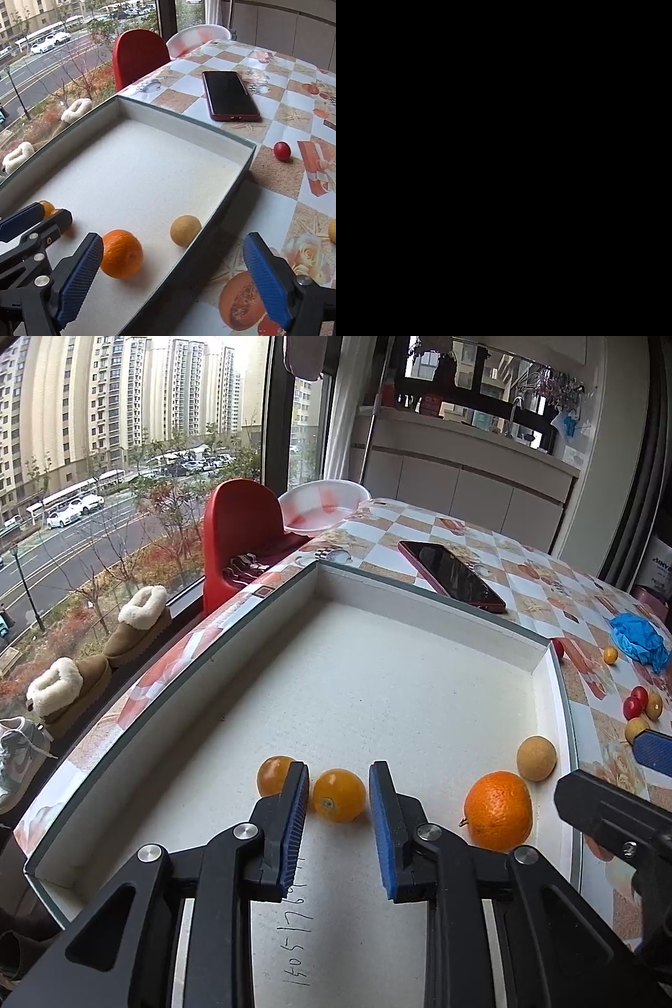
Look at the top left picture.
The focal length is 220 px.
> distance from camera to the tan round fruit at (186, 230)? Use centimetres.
17.3 cm
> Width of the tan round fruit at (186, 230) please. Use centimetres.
2.2 cm
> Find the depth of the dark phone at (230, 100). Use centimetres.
32.4 cm
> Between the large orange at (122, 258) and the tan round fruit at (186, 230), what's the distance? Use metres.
0.056 m
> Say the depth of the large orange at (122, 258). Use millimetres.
147 mm
